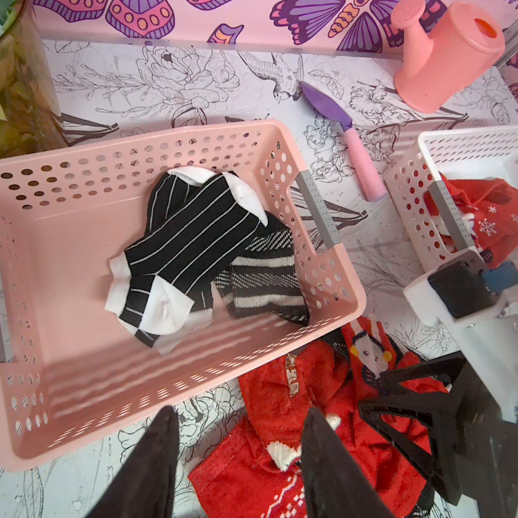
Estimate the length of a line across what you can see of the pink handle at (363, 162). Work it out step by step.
True size ≈ 10.4 cm
Endpoints: (349, 129), (379, 199)
Apparent size = √((379 − 349)² + (199 − 129)²) = 76 px
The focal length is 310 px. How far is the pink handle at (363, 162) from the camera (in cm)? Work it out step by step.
Depth = focal length × true size ÷ apparent size = 310 × 10.4 ÷ 76 = 42.4 cm
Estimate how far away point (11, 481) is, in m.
0.247
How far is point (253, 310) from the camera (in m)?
0.323
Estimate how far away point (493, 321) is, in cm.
19.5
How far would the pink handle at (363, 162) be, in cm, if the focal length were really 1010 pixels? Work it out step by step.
Depth = focal length × true size ÷ apparent size = 1010 × 10.4 ÷ 76 = 138.2 cm
